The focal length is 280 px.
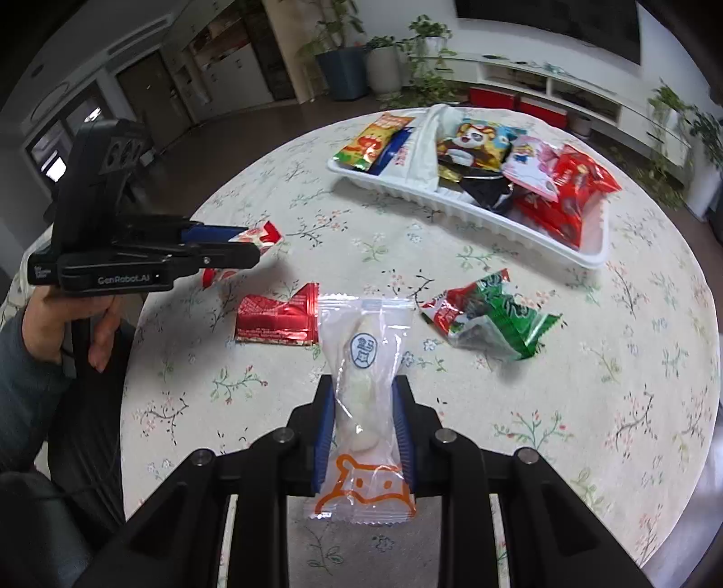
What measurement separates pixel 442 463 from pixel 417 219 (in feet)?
0.647

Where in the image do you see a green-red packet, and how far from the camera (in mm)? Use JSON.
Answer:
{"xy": [493, 317], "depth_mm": 137}

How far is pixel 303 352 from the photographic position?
0.176 metres

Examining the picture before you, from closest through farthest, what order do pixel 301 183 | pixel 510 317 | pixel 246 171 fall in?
1. pixel 510 317
2. pixel 301 183
3. pixel 246 171

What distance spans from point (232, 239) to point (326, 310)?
0.353 ft

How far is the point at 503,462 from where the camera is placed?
6.4cm

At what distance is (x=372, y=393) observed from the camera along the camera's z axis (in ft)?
0.381

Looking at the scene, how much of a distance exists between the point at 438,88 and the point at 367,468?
7.028ft

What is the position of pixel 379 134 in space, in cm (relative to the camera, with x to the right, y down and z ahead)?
(1.8, -19.1, 25.0)

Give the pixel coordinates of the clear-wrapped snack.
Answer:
[364, 389]

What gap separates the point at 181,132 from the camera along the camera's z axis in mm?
3139

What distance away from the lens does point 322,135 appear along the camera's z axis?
0.373m

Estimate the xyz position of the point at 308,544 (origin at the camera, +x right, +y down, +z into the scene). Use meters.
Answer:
(-0.029, 0.125, 0.111)

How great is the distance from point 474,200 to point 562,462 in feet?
0.691

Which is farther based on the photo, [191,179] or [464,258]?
[191,179]

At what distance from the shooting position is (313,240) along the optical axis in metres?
0.233

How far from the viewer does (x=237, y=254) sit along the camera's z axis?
171mm

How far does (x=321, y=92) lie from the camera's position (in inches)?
84.27

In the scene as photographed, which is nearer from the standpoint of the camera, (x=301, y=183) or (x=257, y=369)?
(x=257, y=369)
